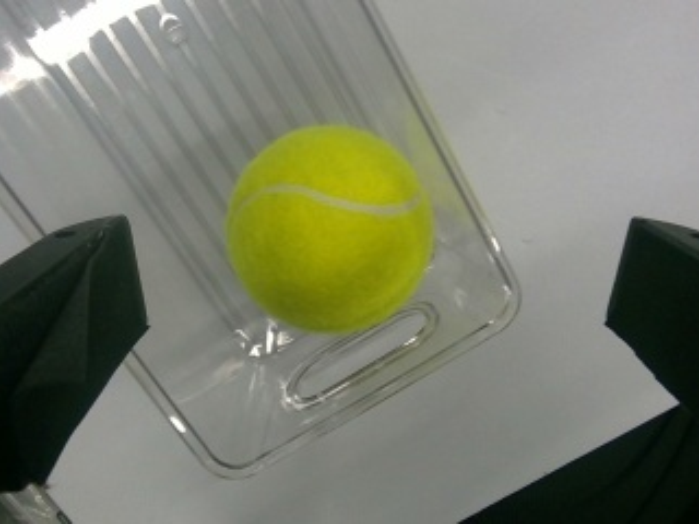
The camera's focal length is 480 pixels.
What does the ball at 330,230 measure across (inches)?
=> Probably around 2.4 inches.
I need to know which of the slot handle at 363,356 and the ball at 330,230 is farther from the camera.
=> The slot handle lies farther out.
